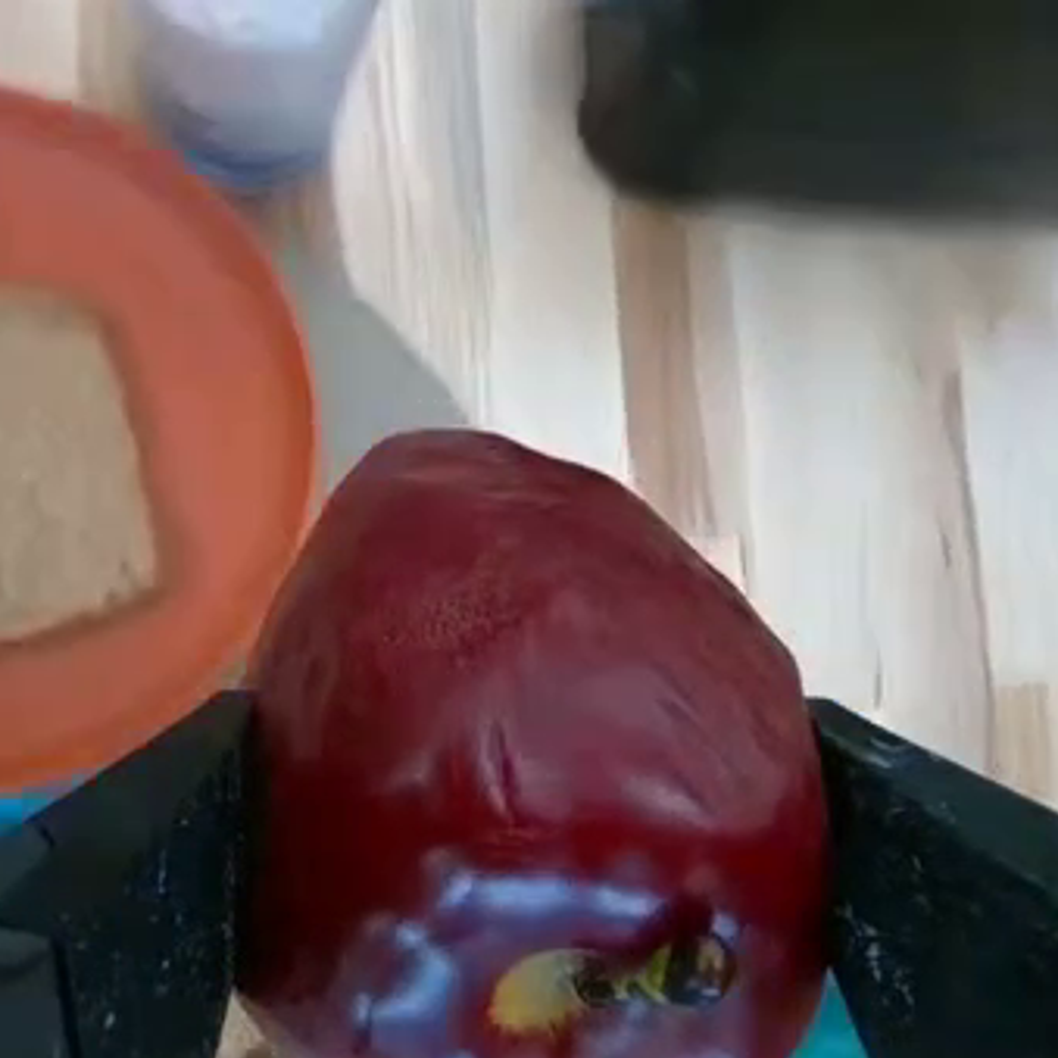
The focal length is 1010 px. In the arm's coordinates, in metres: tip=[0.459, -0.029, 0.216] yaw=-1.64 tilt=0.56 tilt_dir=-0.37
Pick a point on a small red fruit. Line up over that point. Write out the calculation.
Small red fruit: at (513, 778)
Spot straight below the gripper: (535, 741)
Gap right in the image ≈ -0.010 m
Gap up in the image ≈ -0.004 m
Image right, in the arm's axes = (cos(yaw), sin(yaw)) = (cos(-1.64), sin(-1.64)) = (-0.069, -0.998)
Image up, in the arm's axes = (-sin(yaw), cos(yaw)) = (0.998, -0.069)
Move = gap right × image right + gap up × image up = -0.010 × (-0.069, -0.998) + (-0.004) × (0.998, -0.069) = (-0.003, 0.010) m
New position = tip + move = (0.459, -0.029) + (-0.003, 0.010) = (0.456, -0.019) m
Distance to move = √((-0.003)² + 0.010²) = 0.010 m
Lined up before moving (within 0.02 m)? 0.010 < 0.02, so yes
